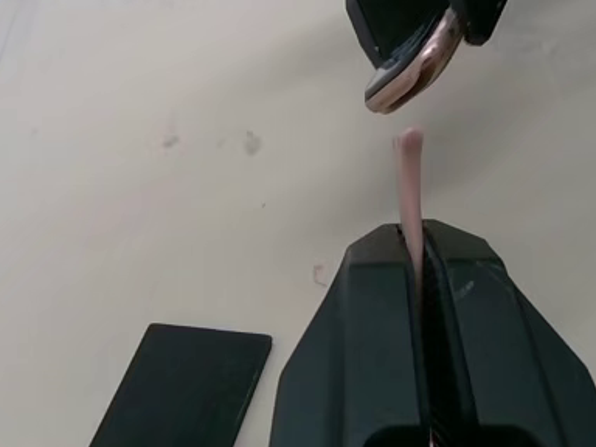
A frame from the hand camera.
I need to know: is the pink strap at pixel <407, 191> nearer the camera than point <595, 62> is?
Yes
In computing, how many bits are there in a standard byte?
Eight bits
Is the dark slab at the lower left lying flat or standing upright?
It is lying flat on the pale surface.
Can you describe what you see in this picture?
A dark gripper with a thin pink strip between its jaws is over a pale, slightly marked surface, with a flat dark slab at the lower left and a shiny copper-coloured piece on a dark part at the top.
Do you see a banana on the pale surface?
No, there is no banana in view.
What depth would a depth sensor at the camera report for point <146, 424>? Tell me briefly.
Maybe 220 millimeters.
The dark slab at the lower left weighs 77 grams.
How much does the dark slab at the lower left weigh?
77 grams
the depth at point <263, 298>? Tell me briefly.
239 millimeters from the camera.
